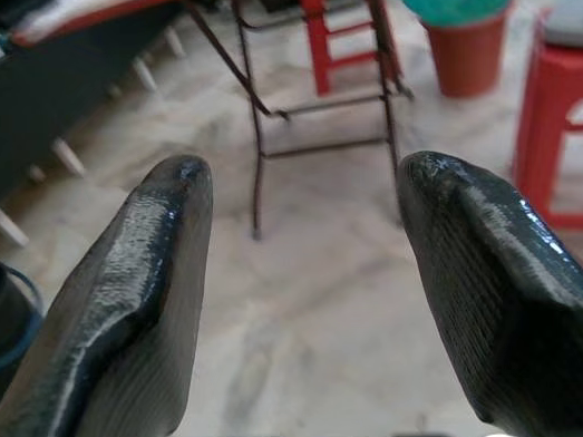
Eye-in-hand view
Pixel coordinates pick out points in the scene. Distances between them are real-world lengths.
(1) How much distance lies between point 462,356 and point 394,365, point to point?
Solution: My estimate is 87.8 centimeters.
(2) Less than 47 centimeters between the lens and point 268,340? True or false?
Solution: False.
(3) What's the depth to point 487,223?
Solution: Its depth is about 6.5 centimeters.
